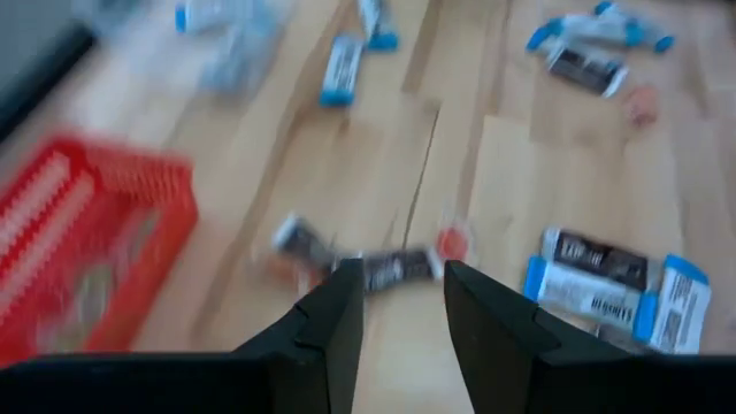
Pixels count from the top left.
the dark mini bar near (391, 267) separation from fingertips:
16.3 cm
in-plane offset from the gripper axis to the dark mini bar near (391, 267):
right by 0.4 cm, down by 7.6 cm
